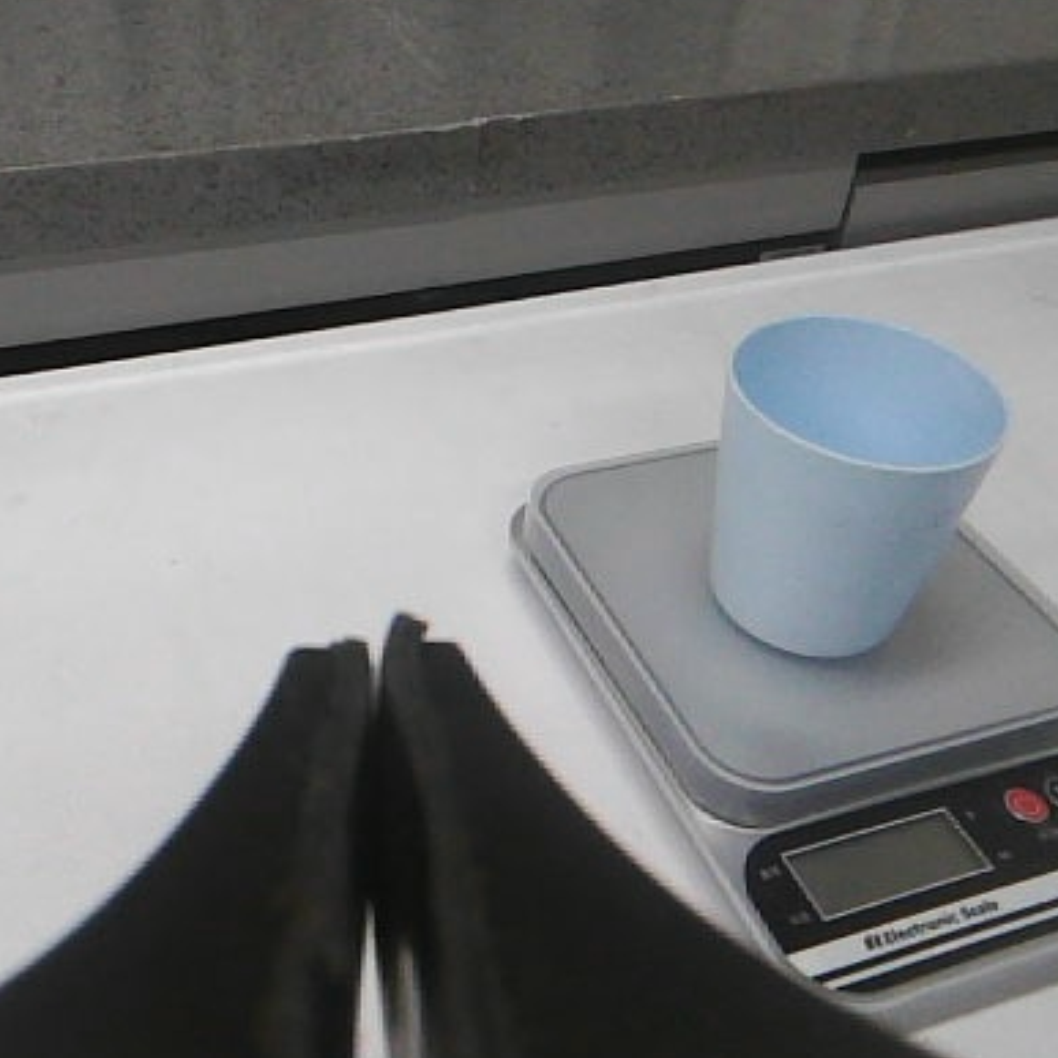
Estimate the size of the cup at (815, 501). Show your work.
Physical size ≈ 10.3 cm
Endpoints: (749, 633), (902, 328)
Apparent size = √((902 - 749)² + (633 - 328)²) = 341 px
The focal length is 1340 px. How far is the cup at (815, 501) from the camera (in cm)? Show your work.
Distance from the camera = focal length · physical size / apparent size = 1340 · 10.3 / 341 = 40.5 cm
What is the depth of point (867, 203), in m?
0.70
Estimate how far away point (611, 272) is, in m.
0.67
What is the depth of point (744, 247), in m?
0.69
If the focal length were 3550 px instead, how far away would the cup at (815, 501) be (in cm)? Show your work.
Distance from the camera = focal length · physical size / apparent size = 3550 · 10.3 / 341 = 107.2 cm
